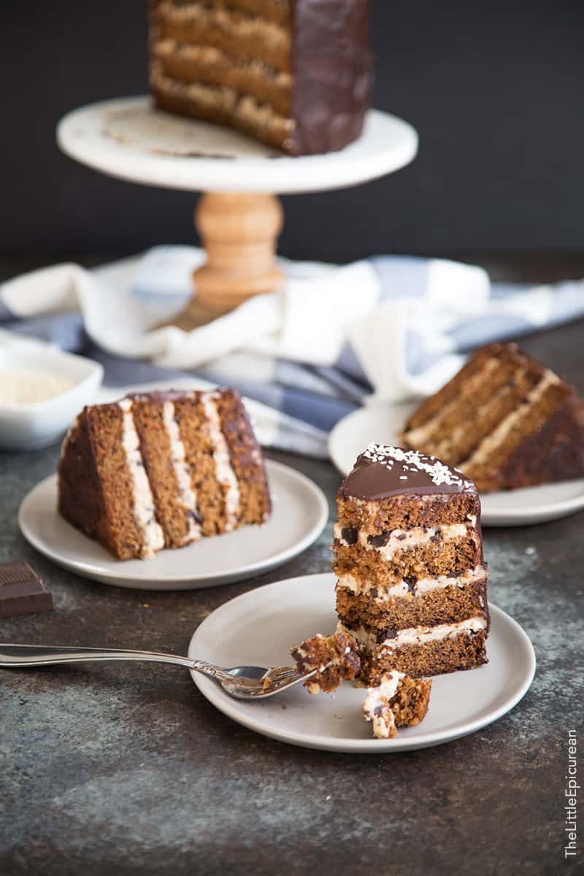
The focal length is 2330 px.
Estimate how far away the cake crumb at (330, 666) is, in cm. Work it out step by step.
Edge pixels: (297, 672), (355, 643)
Real span: about 3.1 cm
Span in the image = sqrt((355 - 297)^2 + (672 - 643)^2) = 65 px
Depth = focal length * real span / span in the image = 2330 * 3.1 / 65 = 111.1 cm
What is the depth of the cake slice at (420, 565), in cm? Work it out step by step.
Edge pixels: (399, 448), (416, 679)
Real span: about 11.1 cm
Span in the image = sqrt((416 - 399)^2 + (679 - 448)^2) = 232 px
Depth = focal length * real span / span in the image = 2330 * 11.1 / 232 = 111.5 cm
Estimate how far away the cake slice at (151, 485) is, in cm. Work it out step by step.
Edge pixels: (57, 477), (267, 477)
Real span: about 11.3 cm
Span in the image = 267 - 57 = 210 px
Depth = focal length * real span / span in the image = 2330 * 11.3 / 210 = 125.4 cm
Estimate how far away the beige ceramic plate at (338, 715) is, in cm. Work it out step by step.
Edge pixels: (194, 632), (523, 698)
Real span: about 16.1 cm
Span in the image = sqrt((523 - 194)^2 + (698 - 632)^2) = 336 px
Depth = focal length * real span / span in the image = 2330 * 16.1 / 336 = 111.6 cm
